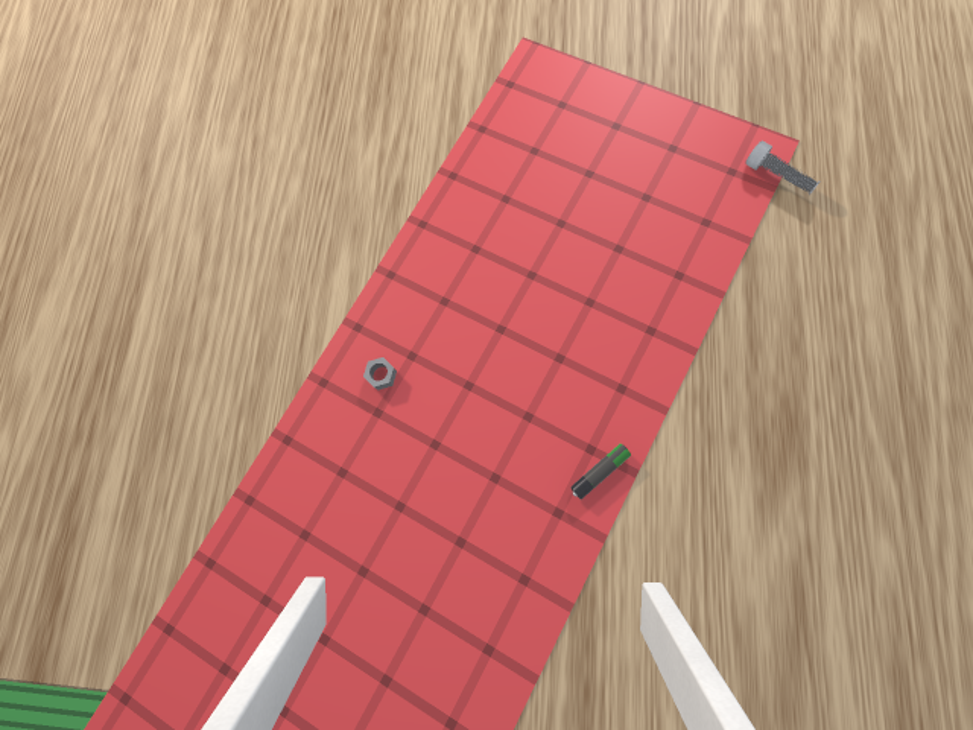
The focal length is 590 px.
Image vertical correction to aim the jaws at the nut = up
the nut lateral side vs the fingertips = left
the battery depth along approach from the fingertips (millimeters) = 244
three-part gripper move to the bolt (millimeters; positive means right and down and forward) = (210, -167, 309)
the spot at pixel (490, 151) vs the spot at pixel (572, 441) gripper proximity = spot at pixel (572, 441)
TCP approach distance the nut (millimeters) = 288
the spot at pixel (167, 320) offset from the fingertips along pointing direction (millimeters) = 323
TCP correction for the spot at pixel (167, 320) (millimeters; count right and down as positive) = (-243, -57)
